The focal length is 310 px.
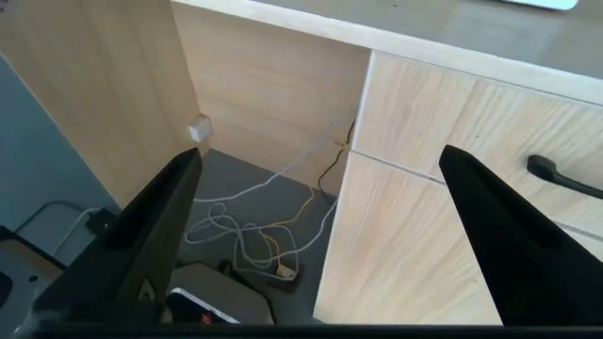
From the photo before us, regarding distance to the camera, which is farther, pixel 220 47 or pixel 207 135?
pixel 207 135

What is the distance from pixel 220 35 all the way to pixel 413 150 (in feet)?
2.850

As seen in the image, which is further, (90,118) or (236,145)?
(236,145)

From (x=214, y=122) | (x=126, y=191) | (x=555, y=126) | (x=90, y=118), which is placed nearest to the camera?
(x=555, y=126)

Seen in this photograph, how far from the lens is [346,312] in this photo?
2.705 feet

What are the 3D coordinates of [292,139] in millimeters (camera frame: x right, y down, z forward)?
(-29, -116, 1204)

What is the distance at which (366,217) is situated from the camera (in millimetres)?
450

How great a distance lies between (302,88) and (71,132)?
67.9cm

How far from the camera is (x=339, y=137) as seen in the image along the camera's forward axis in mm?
1084

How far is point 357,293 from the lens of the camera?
693 mm

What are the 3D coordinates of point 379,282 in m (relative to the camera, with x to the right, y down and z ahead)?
(0.154, 0.220, 0.604)

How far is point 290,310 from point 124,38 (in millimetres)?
1017

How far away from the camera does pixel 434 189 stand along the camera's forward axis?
0.352 metres

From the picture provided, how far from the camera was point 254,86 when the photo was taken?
3.573 ft

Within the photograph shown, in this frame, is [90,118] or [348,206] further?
[90,118]

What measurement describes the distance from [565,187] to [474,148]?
87 mm

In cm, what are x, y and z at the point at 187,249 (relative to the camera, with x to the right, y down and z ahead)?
(-44.1, 31.2, 122.5)

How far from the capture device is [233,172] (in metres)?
1.428

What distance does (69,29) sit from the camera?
76.9 centimetres

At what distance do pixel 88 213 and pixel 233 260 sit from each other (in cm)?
70.5

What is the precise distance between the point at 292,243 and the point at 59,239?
98.0 cm

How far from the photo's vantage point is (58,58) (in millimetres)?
769

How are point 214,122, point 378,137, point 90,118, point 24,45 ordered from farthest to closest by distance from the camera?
point 214,122 > point 90,118 > point 24,45 > point 378,137
